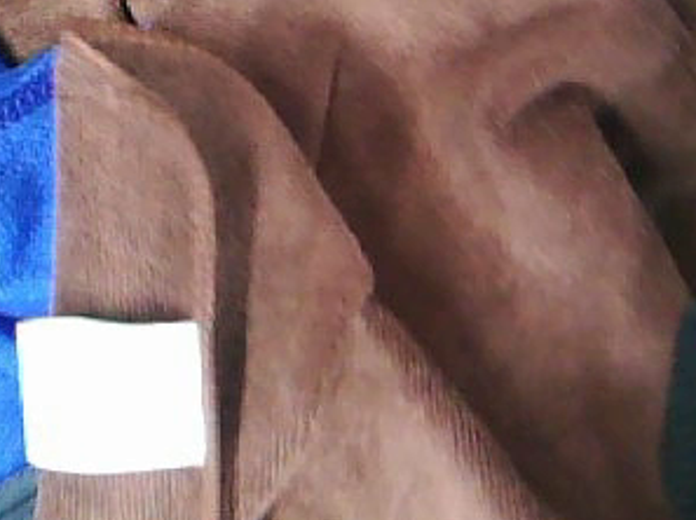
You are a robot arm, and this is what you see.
Determine whether the white label is narrower than 8 centimeters.
Answer: yes
